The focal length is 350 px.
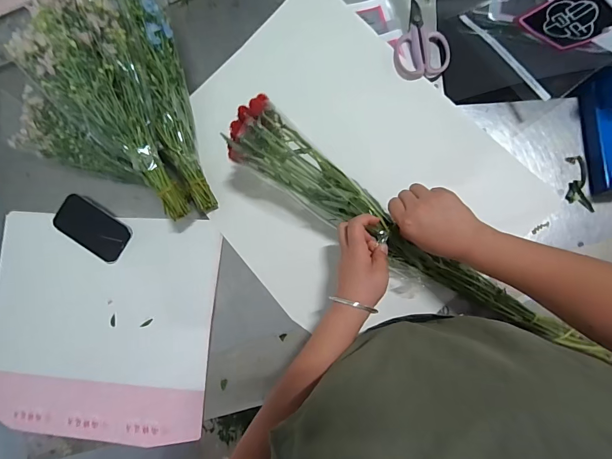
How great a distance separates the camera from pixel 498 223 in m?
0.584

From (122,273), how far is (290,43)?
52.2 centimetres

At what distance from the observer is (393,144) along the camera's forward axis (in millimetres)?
651

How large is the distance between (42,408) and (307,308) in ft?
1.691

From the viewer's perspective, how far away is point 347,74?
0.645 meters

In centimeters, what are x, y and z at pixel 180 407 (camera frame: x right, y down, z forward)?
(-21.2, 30.1, 60.3)

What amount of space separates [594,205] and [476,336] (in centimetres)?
40.1

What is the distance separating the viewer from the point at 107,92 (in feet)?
1.895

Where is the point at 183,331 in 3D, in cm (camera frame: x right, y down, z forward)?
(-21.4, 17.9, 62.3)

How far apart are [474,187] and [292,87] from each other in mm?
370

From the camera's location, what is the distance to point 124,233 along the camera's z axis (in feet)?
2.178

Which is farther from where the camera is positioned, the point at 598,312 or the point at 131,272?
the point at 131,272

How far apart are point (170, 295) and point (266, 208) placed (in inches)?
9.14

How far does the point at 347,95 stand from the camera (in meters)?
0.651

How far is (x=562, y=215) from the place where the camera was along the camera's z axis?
0.563m

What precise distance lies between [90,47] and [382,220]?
534 mm

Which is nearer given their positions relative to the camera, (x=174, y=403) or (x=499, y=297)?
(x=499, y=297)

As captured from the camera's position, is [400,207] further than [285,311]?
No

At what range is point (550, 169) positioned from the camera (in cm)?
58.2

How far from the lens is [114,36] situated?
0.588m

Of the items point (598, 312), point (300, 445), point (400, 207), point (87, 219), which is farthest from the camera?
point (87, 219)

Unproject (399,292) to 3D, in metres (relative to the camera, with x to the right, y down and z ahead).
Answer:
(0.155, 0.105, 0.585)

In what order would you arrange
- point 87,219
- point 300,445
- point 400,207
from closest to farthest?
point 300,445 → point 400,207 → point 87,219
